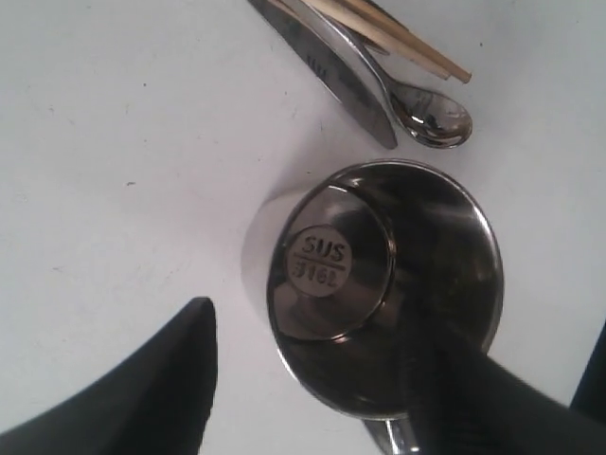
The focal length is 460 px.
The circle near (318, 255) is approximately 33 millimeters in width.
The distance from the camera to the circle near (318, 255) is 224 millimeters.
